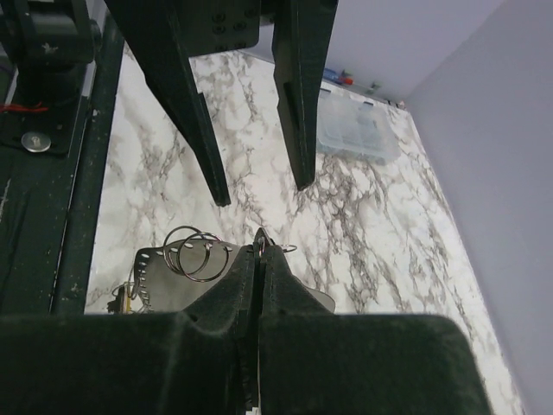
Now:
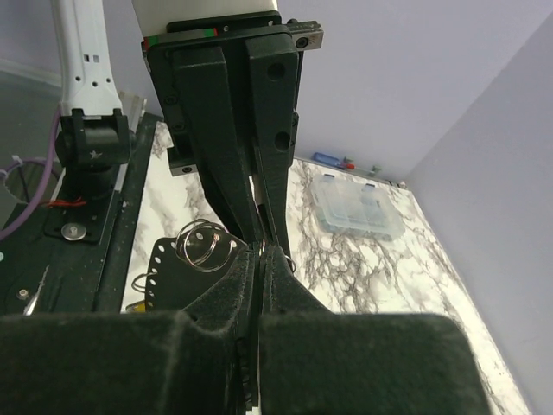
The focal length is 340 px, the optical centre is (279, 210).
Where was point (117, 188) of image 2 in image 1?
[84, 93]
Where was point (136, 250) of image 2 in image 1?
[110, 165]
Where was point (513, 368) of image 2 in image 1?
[486, 292]
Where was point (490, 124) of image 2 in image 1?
[508, 38]
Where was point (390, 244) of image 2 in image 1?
[382, 168]
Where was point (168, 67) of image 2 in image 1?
moved
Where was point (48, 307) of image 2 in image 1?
[14, 225]
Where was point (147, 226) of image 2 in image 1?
[122, 139]
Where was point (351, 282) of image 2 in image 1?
[340, 206]
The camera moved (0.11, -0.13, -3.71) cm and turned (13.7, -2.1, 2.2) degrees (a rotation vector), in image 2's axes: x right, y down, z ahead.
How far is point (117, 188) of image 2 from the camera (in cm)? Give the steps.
In image 1: (84, 93)
Lens distortion: small
Corrected for the turn = (84, 93) rotated by (-13.7, 2.1, -2.2) degrees = (106, 187)
Shift in x = 106 - 117 = -11 px
Pixels from centre = 106 - 279 = -173 px
Depth = (focal length * move right - pixels from centre * move ahead) / shift = (340 * 0.11 - (-173) * (-3.71)) / (-11) = (37.4 - 641.83) / (-11) = -604.43 / (-11) = 54.9 cm
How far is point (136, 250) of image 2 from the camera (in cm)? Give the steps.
In image 1: (110, 165)
Lens distortion: small
Corrected for the turn = (110, 165) rotated by (-13.7, 2.1, -2.2) degrees = (125, 253)
Shift in x = 125 - 136 = -11 px
Pixels from centre = 125 - 279 = -154 px
Depth = (focal length * move right - pixels from centre * move ahead) / shift = (340 * 0.11 - (-154) * (-3.71)) / (-11) = (37.4 - 571.34) / (-11) = -533.94 / (-11) = 48.5 cm
